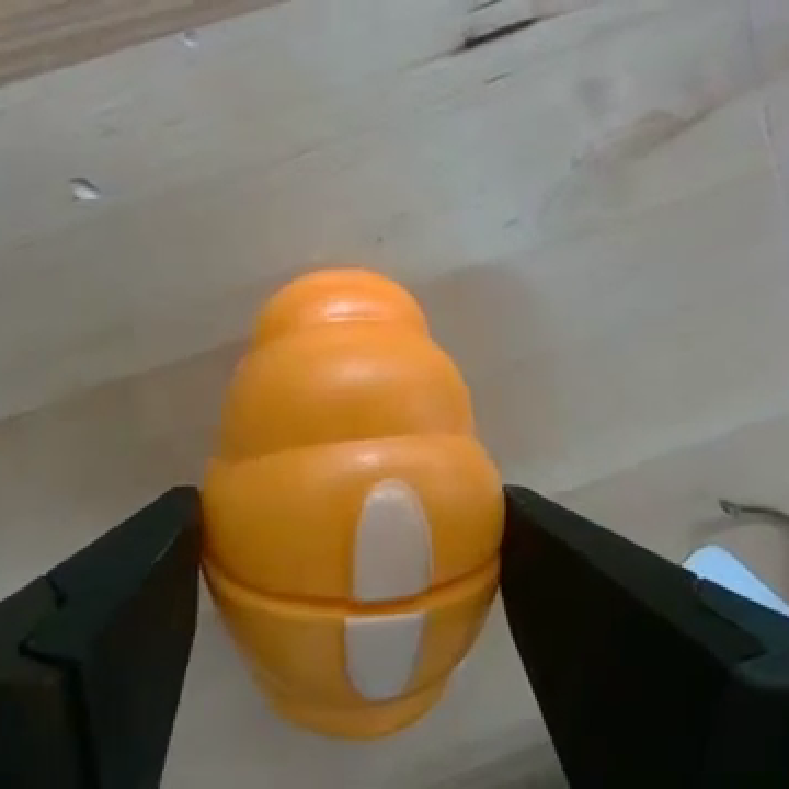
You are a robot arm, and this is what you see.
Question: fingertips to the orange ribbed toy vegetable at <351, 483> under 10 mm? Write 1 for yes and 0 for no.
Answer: 0

